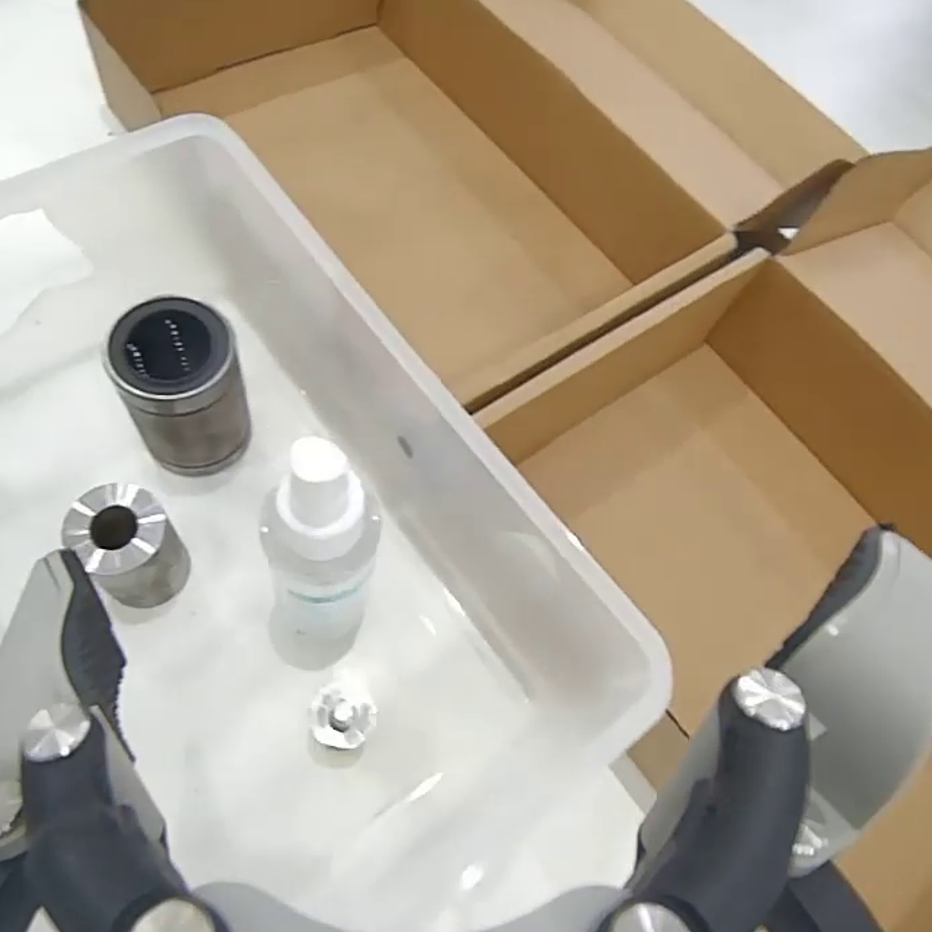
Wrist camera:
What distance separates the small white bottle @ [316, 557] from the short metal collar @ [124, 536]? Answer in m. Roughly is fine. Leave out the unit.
0.10
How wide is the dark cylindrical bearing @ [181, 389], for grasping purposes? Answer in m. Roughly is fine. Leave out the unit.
0.05
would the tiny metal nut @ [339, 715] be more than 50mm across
Nope
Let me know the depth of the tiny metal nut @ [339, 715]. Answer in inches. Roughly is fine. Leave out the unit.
11
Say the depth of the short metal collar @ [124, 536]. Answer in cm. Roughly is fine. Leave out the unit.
26
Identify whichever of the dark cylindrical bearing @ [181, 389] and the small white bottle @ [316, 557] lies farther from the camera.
dark cylindrical bearing
